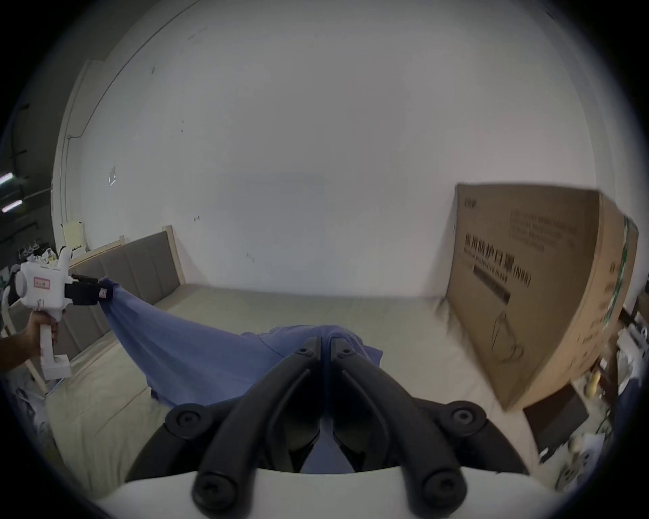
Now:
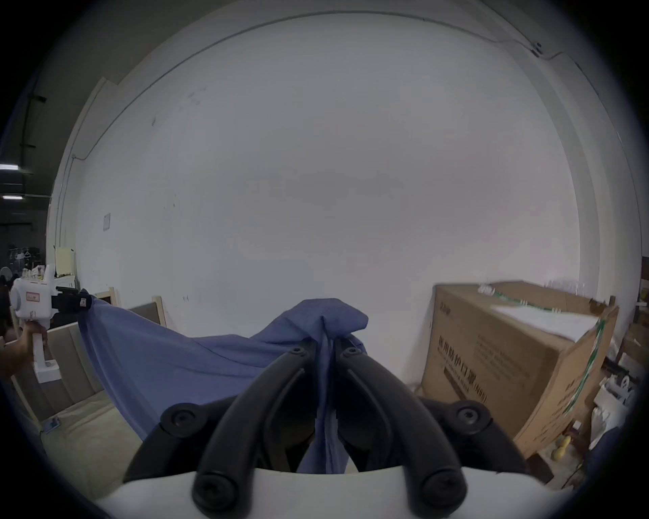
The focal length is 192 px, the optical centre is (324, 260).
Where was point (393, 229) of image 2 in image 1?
[412, 125]
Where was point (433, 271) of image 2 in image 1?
[455, 170]
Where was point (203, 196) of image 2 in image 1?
[214, 114]
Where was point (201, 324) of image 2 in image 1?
[214, 242]
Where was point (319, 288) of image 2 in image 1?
[339, 182]
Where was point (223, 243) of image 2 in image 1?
[237, 151]
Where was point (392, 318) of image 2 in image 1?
[416, 215]
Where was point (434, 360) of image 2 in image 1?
[461, 264]
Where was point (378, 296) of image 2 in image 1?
[400, 191]
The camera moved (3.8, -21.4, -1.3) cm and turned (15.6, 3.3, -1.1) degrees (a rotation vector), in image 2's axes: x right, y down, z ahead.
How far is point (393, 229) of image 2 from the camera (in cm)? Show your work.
In image 1: (412, 125)
Lens distortion: too large to triangulate
Depth by eye: about 71.6 cm
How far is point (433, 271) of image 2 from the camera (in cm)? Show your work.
In image 1: (455, 170)
Lens distortion: too large to triangulate
Depth by eye: about 70.2 cm
